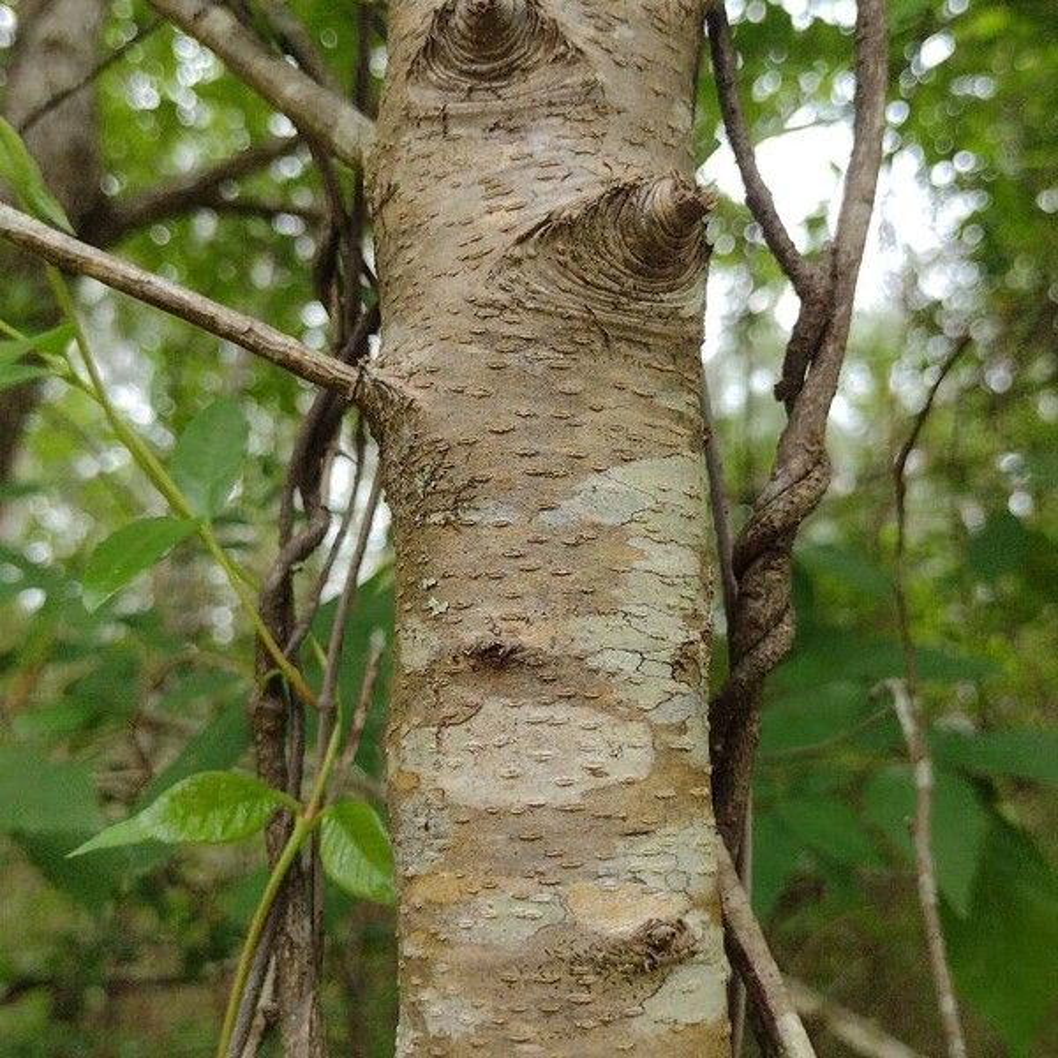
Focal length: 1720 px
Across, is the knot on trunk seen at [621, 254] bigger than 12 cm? no
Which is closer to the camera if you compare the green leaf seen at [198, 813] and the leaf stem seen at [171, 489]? The green leaf is closest.
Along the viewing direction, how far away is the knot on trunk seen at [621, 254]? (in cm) About 46.2 cm from the camera.
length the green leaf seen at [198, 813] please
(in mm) About 64 mm, I think.
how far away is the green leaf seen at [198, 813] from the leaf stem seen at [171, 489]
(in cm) Looks like 12.5 cm.
